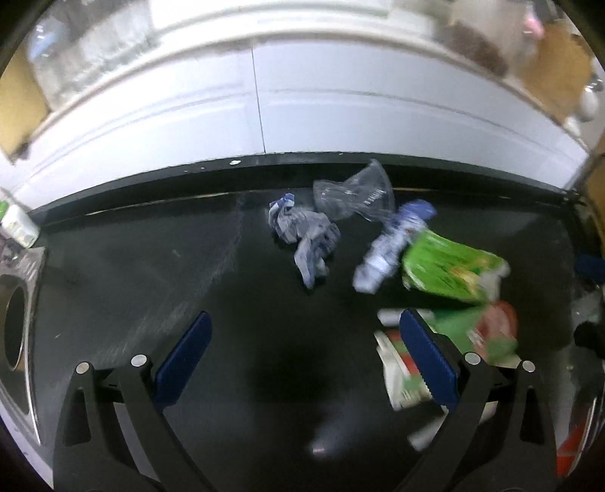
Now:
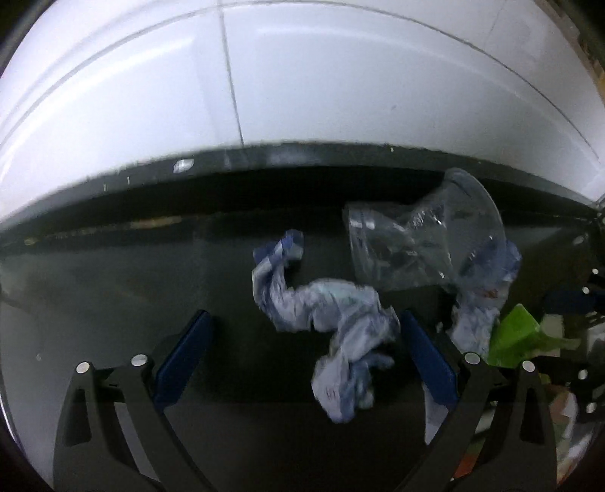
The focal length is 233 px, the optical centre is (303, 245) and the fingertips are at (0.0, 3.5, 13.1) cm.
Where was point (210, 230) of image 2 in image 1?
[246, 198]
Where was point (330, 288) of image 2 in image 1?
[304, 212]
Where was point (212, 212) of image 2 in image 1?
[248, 189]
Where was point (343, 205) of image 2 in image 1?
[312, 182]
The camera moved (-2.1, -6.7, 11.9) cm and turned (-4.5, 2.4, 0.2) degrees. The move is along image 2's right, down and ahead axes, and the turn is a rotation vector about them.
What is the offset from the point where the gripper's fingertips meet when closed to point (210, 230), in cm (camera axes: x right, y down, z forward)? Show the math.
Match in image 1: (246, 198)
Lens distortion: small
Corrected for the turn = (246, 198) rotated by (4.5, -2.4, -0.2) degrees = (234, 178)
Shift in y = 178 - 230 = -52 px
Pixels from centre = 178 - 245 = -67 px
Depth = (focal length * move down - pixels from centre * move ahead) / shift = (233 * (-6.7) - (-67) * 11.9) / (-52) = (-1561.1 - (-797.3)) / (-52) = -763.8 / (-52) = 14.7 cm
Right of the camera: about -6.3 cm
Down from the camera: about -1.0 cm
From the fingertips = (right, down, depth) - fingertips = (-6.3, -1.0, 14.7) - (0.0, 3.5, 13.1) = (-6.3, -4.5, 1.6) cm
Would the fingertips close on that exact spot? no
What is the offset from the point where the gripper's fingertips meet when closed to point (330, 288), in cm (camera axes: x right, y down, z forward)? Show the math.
Match in image 1: (304, 212)
Lens distortion: small
Corrected for the turn = (304, 212) rotated by (4.5, -2.4, -0.2) degrees = (294, 193)
Shift in y = 193 - 288 = -95 px
Pixels from centre = 193 - 245 = -52 px
Depth = (focal length * move down - pixels from centre * move ahead) / shift = (233 * (-6.7) - (-52) * 11.9) / (-95) = (-1561.1 - (-618.8)) / (-95) = -942.3 / (-95) = 9.9 cm
Right of the camera = (x - centre x) * depth / focal length = (330 - 303) * 9.9 / 233 = 1.1 cm
Down from the camera = (y - centre y) * depth / focal length = (288 - 245) * 9.9 / 233 = 1.8 cm
From the fingertips = (right, down, depth) - fingertips = (1.1, 1.8, 9.9) - (0.0, 3.5, 13.1) = (1.1, -1.7, -3.2) cm
Would the fingertips close on that exact spot? no
